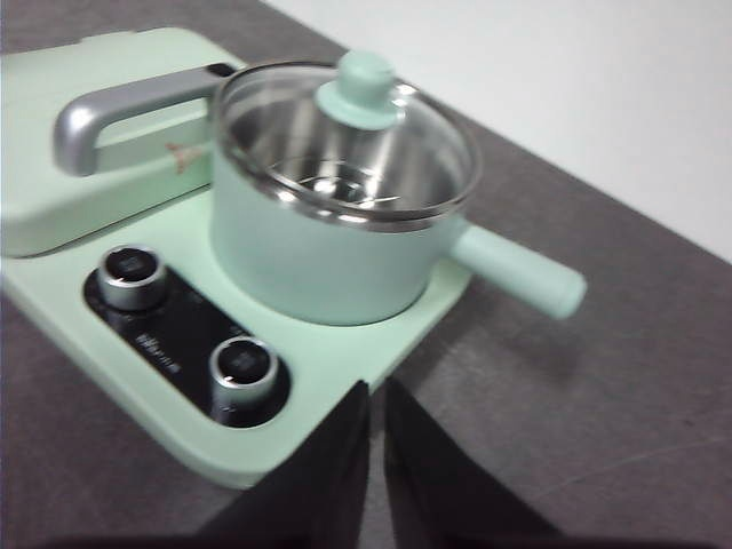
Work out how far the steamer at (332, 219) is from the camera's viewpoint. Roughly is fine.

0.25 m.

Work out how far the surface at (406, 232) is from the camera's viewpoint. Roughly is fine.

0.27 m.

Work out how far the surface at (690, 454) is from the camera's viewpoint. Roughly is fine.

0.39 m.

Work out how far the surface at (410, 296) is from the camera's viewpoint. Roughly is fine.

0.33 m.

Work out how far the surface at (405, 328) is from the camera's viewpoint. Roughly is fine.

0.33 m.

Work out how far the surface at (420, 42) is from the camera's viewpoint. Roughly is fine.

0.69 m.

